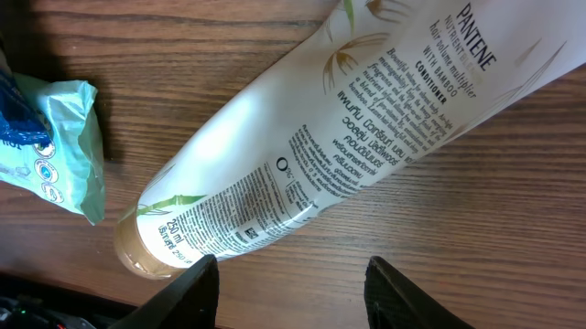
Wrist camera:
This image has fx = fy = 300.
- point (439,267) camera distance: 17 centimeters
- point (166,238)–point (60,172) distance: 8 centimeters
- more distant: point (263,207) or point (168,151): point (168,151)
